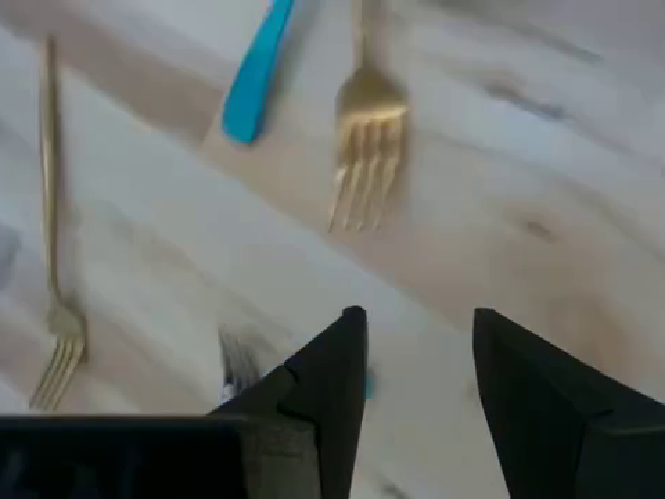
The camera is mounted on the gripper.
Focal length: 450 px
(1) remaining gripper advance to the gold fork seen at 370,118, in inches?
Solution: 3.3
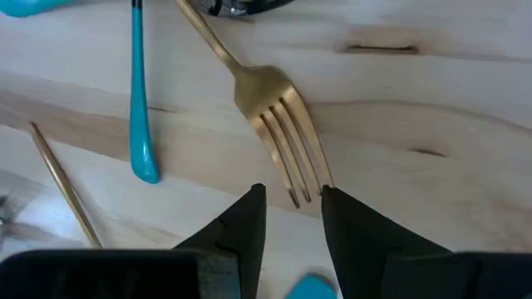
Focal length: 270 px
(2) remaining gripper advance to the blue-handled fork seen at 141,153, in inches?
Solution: 1.9
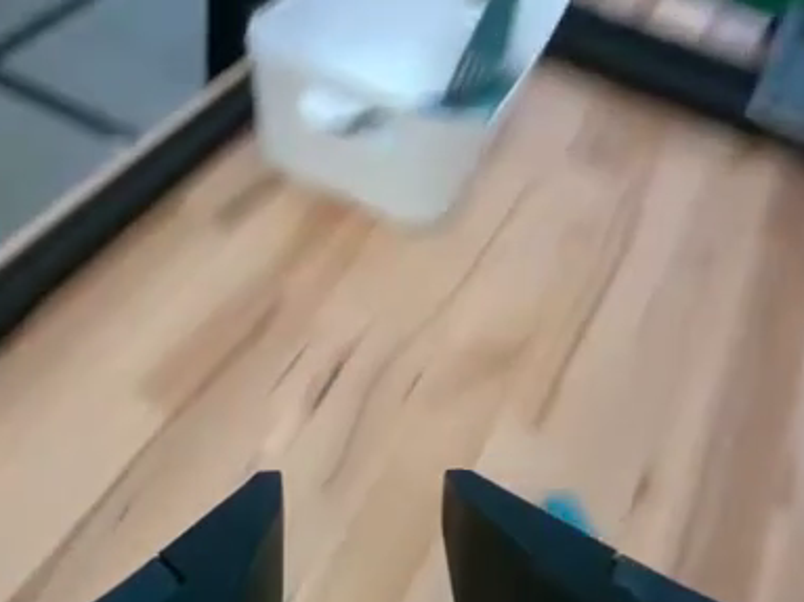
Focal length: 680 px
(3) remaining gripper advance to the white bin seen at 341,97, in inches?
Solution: 11.4
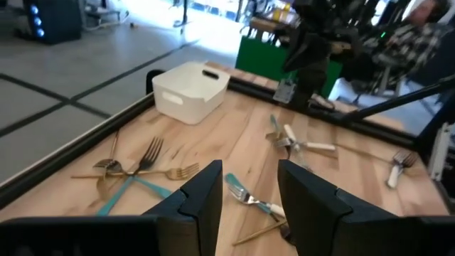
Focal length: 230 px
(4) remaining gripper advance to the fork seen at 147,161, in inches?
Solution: 11.8
